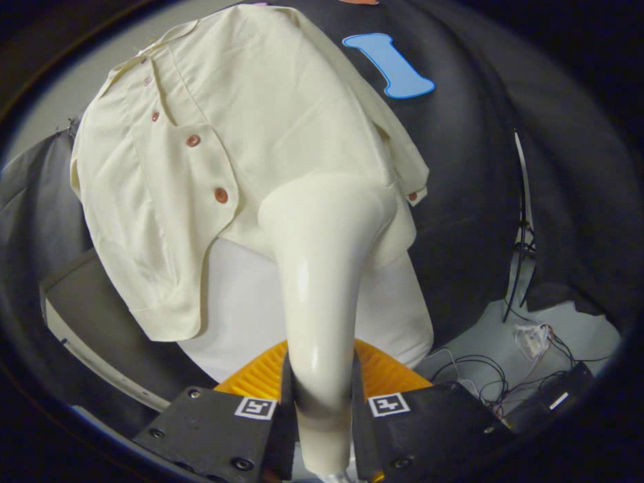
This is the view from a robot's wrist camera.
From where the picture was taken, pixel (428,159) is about 0.47 m away.
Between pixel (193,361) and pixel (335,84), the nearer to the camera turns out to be pixel (335,84).
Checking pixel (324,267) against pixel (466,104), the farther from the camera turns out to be pixel (466,104).
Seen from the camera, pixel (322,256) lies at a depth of 0.12 m.
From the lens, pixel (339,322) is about 0.11 m away.
